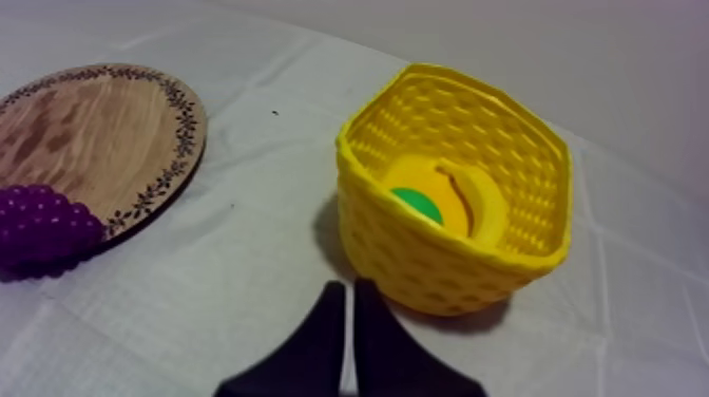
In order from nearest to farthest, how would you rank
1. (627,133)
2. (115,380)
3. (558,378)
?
(115,380) → (558,378) → (627,133)

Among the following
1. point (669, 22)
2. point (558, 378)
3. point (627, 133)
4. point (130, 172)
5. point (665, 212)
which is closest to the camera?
point (558, 378)

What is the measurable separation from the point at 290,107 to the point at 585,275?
370mm

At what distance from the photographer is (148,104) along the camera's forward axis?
395mm

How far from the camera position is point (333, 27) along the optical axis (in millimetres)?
607

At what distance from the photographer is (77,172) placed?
1.025ft

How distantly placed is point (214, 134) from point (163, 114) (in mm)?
64

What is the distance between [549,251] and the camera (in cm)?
27.6

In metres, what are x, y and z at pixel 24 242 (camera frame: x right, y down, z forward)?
(-0.236, 0.029, 0.210)

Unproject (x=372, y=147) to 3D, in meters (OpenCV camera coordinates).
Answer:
(0.006, -0.044, 0.341)

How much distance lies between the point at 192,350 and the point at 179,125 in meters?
0.231

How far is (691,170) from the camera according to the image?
1.775 feet

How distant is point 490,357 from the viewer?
0.950 feet

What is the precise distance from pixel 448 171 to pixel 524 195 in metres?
0.084

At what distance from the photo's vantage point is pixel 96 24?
19.95 inches

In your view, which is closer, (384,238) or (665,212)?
(384,238)

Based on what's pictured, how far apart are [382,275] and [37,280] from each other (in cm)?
26.6

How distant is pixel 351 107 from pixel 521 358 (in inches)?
13.19

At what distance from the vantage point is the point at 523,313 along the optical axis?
0.326 metres

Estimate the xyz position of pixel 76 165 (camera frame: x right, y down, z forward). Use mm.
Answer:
(-274, -33, 317)

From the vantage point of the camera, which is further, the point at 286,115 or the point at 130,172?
the point at 286,115

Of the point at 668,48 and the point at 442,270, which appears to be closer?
the point at 442,270

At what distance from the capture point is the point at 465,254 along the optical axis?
0.235 metres
